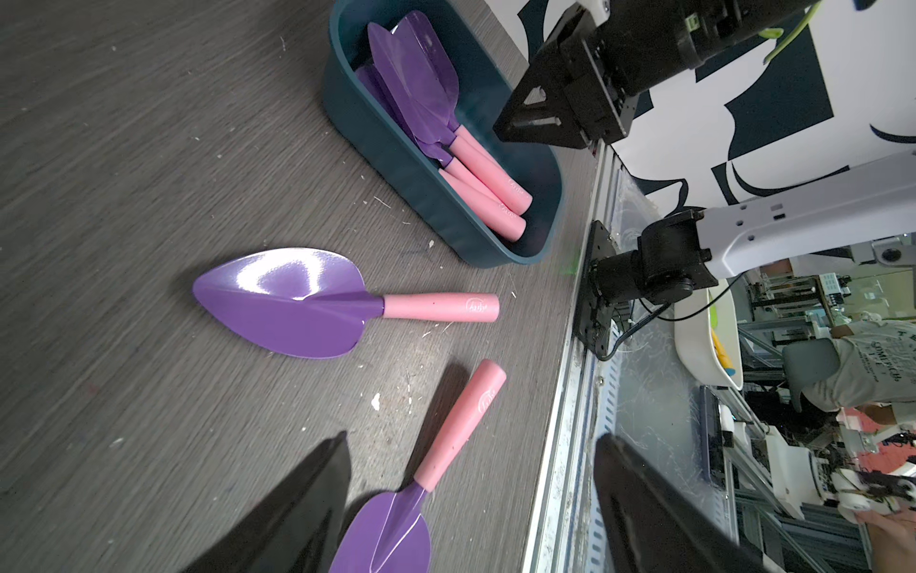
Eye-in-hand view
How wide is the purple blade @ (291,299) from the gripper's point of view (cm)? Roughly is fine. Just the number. 6
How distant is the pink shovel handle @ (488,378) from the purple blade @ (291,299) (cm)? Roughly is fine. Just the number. 16
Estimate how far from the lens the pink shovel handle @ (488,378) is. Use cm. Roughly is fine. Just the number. 26
